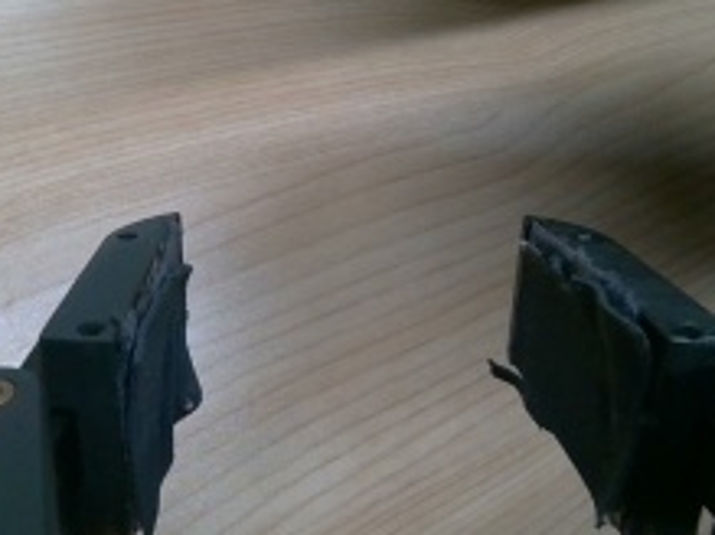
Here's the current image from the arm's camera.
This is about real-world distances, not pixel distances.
What is the distance between pixel [233, 507] and pixel [644, 220], measured point to point? Use a full sentence.
Pixel [644, 220] lies at a distance from pixel [233, 507] of about 163 mm.
distance from camera to pixel [657, 246]? Tell me briefly.
The photo places pixel [657, 246] at a depth of 238 mm.
How far away from the viewer does pixel [618, 314] sit? Tell me briefly.
The camera depth at pixel [618, 314] is 83 mm.
Pixel [217, 471] vs pixel [657, 396]: is the first one nearer the camera? Yes or no?
no
